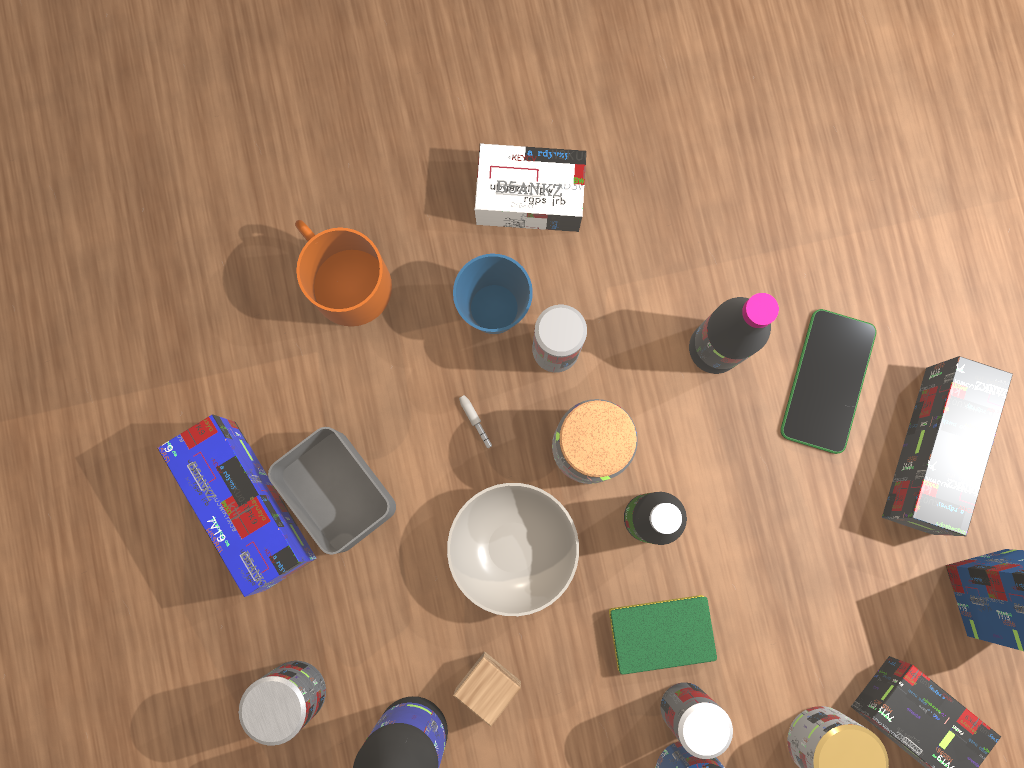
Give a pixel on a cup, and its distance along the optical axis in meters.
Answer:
[492,293], 1.219 meters

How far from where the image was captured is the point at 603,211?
48.59 inches

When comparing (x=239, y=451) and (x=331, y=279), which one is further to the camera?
(x=331, y=279)

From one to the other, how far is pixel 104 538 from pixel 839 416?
2.714ft

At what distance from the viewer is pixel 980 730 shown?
1.095 meters

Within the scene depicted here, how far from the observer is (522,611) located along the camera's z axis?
1128 mm

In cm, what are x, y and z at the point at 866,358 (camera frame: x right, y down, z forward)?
(39.7, -2.9, 120.5)

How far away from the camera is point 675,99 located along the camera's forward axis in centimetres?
125.0

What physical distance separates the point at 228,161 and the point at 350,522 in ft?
1.443

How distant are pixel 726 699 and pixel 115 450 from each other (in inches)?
28.69

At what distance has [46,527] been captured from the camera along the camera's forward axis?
3.910 feet

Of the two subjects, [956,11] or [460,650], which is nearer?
[460,650]

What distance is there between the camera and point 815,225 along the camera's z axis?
48.50 inches

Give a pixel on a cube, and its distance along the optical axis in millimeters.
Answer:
[487,689], 1121 millimeters

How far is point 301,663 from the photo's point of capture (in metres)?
1.155

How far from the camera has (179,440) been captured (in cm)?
110.8

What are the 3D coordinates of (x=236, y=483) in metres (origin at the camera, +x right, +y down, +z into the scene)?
(-0.283, 0.102, 1.103)

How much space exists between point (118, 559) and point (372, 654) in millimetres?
300

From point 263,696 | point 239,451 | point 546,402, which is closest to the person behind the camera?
point 263,696
